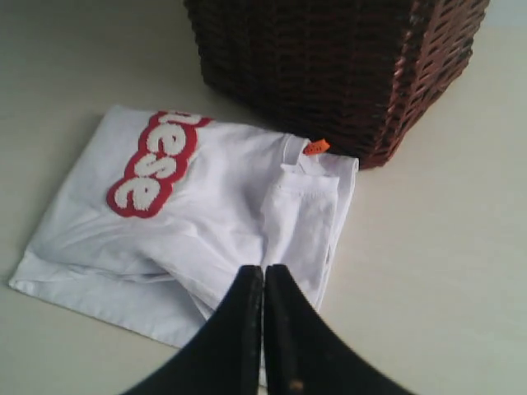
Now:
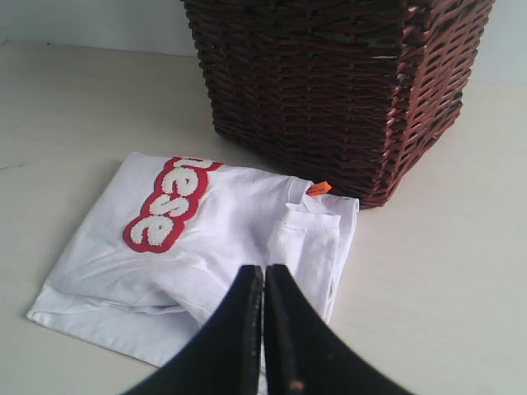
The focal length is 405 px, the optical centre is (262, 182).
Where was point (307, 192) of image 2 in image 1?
[304, 152]
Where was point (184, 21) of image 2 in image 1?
out of view
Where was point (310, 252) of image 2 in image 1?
[306, 216]
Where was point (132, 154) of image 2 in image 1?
[114, 108]
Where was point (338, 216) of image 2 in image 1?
[337, 178]
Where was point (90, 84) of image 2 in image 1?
[66, 29]
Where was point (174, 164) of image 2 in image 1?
[160, 119]
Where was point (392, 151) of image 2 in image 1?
[397, 106]
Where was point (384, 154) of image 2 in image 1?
[388, 109]
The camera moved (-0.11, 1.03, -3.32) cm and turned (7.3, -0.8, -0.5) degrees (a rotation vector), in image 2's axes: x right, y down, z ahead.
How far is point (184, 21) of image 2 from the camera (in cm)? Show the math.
Same point in image 1: out of view, so can't triangulate
Depth ≈ 71.5 cm
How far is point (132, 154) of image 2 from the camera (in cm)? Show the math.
Same point in image 1: (114, 108)
Lens distortion: small
With the camera's turn undone = (114, 108) rotated by (-7.3, 0.8, 0.5) degrees = (123, 159)
Shift in x = 123 - 132 = -9 px, too small to triangulate
Depth ≈ 54.2 cm
